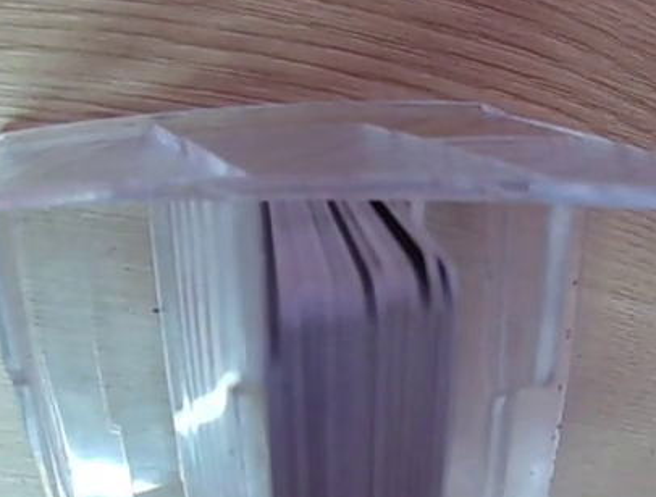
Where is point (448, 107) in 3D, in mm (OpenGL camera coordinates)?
(23, 27, -127)

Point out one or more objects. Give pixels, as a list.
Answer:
- clear box (79,357)

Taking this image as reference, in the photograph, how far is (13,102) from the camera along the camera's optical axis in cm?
11.3

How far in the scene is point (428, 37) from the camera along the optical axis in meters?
0.12

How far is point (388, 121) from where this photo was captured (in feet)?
0.41

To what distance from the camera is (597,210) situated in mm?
137

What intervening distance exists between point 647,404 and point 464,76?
95mm

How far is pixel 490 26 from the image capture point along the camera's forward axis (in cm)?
12.3

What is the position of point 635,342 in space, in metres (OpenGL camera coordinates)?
(0.074, -0.021, -0.150)

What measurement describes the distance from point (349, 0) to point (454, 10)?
20 mm

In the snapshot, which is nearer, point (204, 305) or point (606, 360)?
point (204, 305)

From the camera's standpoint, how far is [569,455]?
0.16 metres

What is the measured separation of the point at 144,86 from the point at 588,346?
110 millimetres

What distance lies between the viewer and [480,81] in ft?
0.41

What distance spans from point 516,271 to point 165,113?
0.08 metres

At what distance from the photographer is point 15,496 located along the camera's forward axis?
136 millimetres
